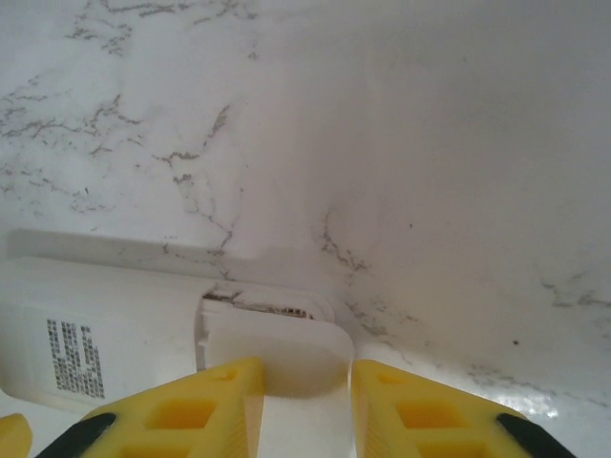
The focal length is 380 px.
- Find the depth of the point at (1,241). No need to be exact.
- Somewhere near 15 cm.
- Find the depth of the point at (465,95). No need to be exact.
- Somewhere near 9 cm.
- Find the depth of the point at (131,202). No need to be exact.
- Somewhere near 12 cm.
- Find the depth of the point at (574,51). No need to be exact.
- Somewhere near 8 cm.
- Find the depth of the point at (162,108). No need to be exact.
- Somewhere near 11 cm.
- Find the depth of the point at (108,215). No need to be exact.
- Somewhere near 13 cm.
